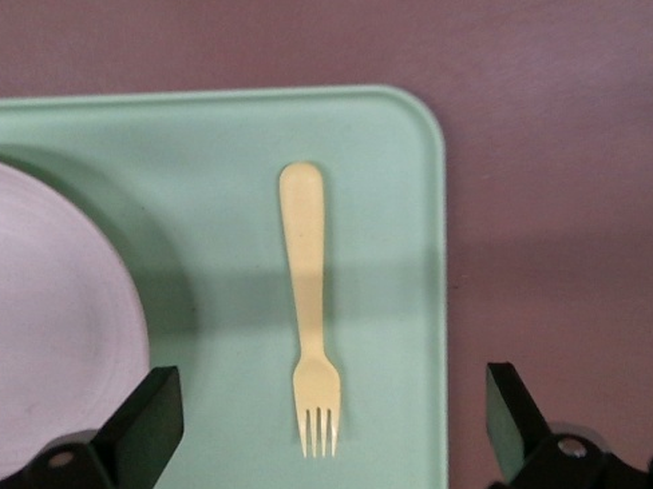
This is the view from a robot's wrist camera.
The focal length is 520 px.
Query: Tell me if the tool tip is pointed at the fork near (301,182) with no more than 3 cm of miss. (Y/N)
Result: N.
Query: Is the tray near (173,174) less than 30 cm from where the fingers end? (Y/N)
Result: Y.
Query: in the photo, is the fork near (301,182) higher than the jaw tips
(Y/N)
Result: Y.
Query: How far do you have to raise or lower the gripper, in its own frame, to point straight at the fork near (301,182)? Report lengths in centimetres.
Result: Up: 4.9 cm.
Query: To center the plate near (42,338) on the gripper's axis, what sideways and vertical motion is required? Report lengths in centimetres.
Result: Left: 15.9 cm, down: 3.3 cm.
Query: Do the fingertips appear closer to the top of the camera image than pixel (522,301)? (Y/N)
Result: N.
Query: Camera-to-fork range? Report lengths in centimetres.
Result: Around 26.0 cm.
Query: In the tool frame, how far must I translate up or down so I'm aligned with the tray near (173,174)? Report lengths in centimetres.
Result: Up: 5.3 cm.
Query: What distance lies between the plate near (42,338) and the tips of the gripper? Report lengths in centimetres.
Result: Around 19.3 cm.
